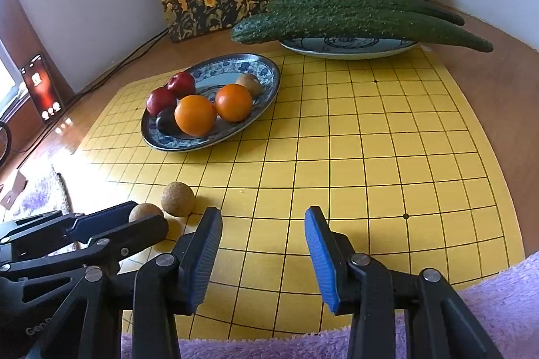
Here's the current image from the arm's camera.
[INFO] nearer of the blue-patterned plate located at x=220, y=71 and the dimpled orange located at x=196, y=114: the dimpled orange
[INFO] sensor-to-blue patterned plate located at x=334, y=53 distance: 202 millimeters
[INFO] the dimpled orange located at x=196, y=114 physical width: 35 millimeters
